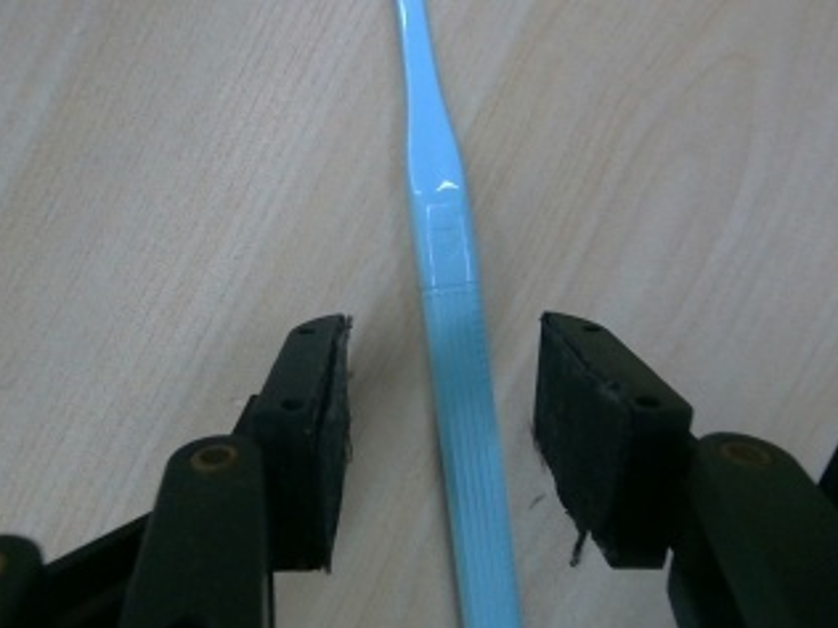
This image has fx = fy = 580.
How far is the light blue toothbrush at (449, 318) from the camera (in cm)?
12.7
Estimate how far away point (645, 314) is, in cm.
12.8
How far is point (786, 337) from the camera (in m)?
0.130
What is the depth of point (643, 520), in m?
0.072
